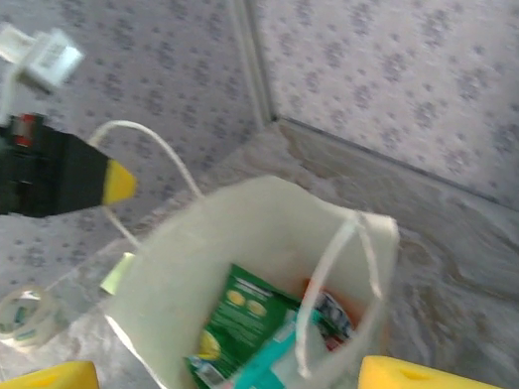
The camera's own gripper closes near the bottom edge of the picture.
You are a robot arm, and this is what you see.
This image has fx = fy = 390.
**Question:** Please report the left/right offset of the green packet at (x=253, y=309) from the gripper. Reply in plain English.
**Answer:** 29 millimeters right to line up with the green packet at (x=253, y=309).

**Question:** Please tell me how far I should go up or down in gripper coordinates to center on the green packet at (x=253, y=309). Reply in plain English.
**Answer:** In gripper coordinates, the vertical correction needed to align with the green packet at (x=253, y=309) is 165 millimeters down.

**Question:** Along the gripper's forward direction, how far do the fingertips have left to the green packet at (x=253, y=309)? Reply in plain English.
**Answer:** 249 millimeters more.

